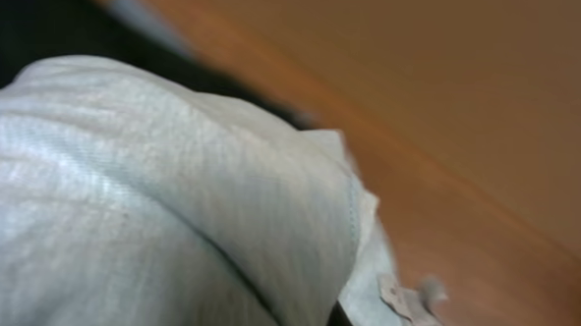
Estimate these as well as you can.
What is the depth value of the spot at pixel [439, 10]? 27.5 cm
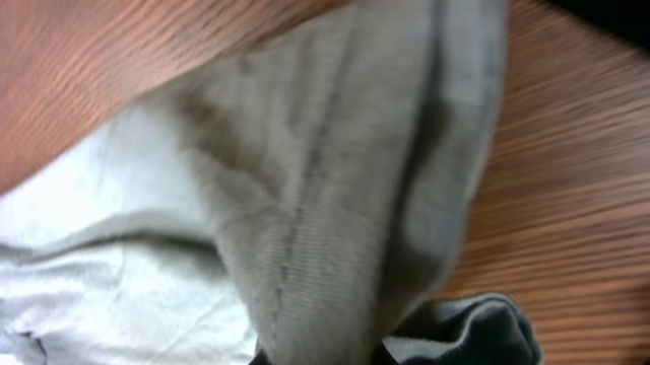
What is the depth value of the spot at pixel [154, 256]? 20.6 cm
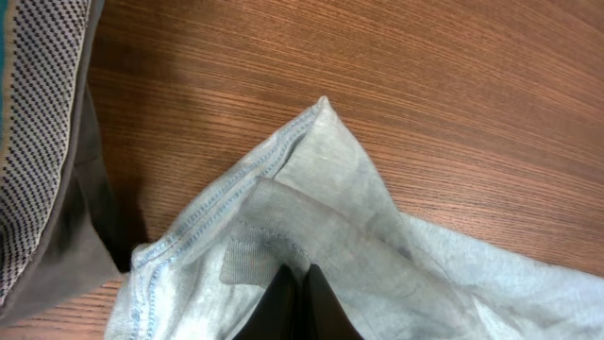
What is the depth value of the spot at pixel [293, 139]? 17.6 cm
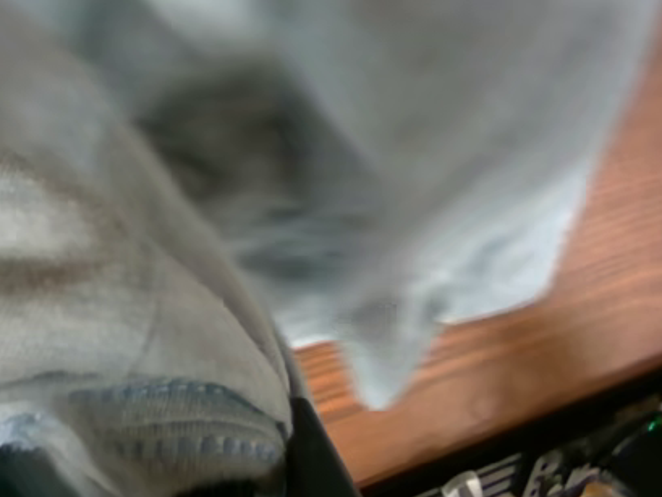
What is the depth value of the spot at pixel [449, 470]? 38.1 cm
